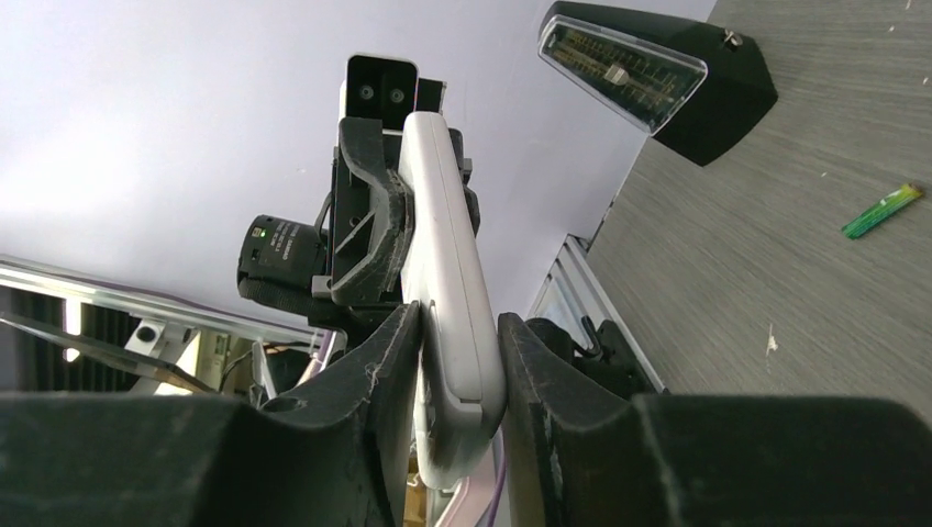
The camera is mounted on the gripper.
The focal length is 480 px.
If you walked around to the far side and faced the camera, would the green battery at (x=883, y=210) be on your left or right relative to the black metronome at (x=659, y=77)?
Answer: Left
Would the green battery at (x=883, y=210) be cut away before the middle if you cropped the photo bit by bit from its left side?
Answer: No
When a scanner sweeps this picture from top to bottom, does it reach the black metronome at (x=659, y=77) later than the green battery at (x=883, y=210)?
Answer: No
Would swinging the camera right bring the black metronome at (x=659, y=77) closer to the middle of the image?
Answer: Yes
